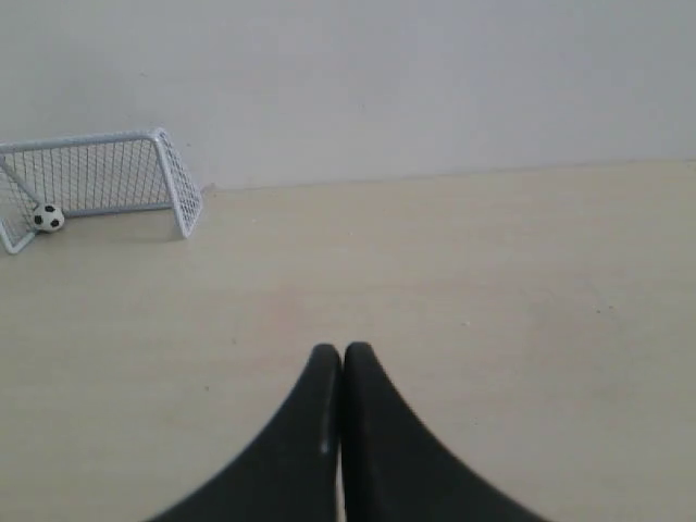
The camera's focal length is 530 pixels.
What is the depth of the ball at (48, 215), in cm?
66.2
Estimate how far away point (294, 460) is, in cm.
7.3
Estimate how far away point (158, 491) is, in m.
0.33
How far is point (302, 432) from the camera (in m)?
0.08
